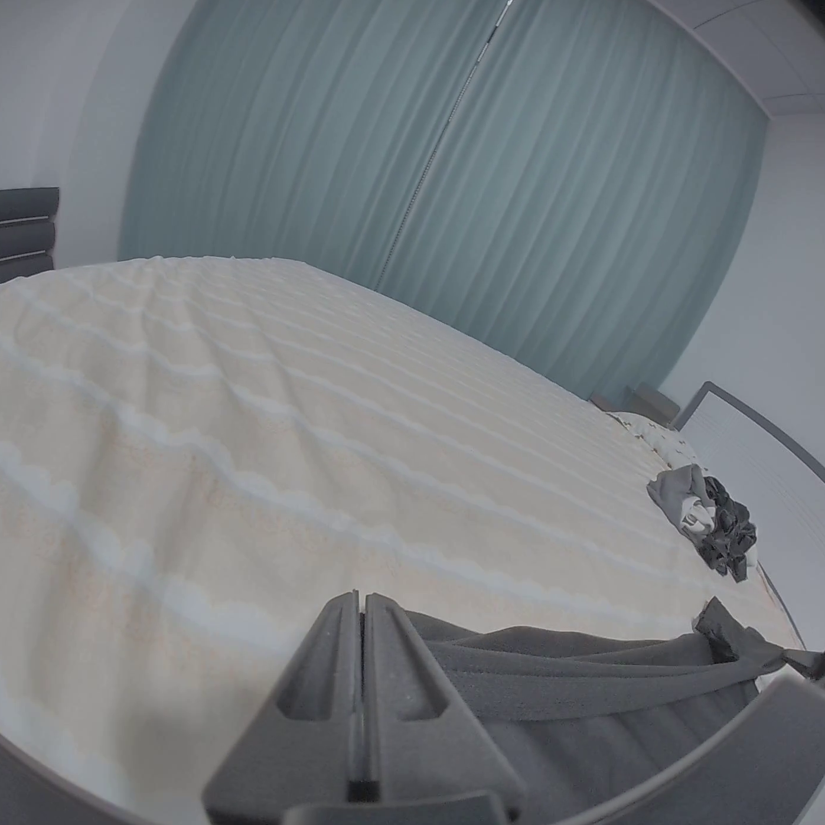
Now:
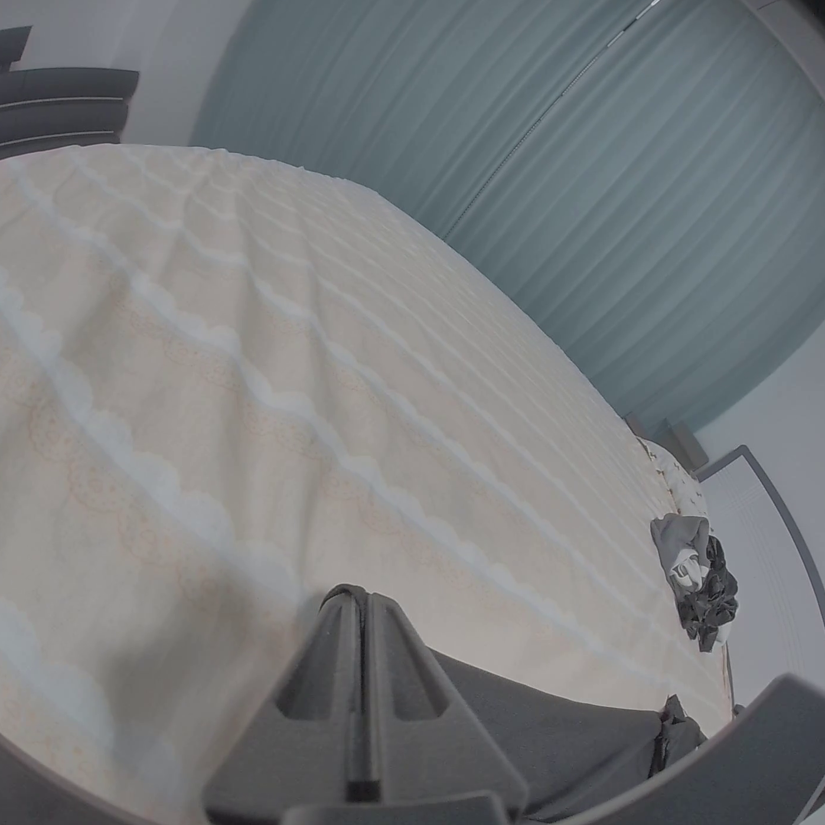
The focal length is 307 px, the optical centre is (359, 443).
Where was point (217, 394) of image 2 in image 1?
[234, 507]
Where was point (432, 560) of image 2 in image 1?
[467, 597]
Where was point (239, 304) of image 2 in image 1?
[225, 414]
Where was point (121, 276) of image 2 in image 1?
[108, 411]
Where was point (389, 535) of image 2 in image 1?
[424, 588]
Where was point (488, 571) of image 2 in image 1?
[517, 590]
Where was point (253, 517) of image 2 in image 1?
[305, 610]
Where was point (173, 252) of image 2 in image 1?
[148, 376]
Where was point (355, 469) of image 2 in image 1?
[375, 540]
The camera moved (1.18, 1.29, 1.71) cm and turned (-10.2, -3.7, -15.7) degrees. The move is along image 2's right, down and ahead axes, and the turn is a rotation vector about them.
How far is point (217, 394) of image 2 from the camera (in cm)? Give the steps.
In image 1: (234, 507)
Lens distortion: too large to triangulate
Depth ≈ 14.2 cm
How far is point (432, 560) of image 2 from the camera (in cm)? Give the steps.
In image 1: (467, 597)
Lens distortion: too large to triangulate
Depth ≈ 15.7 cm
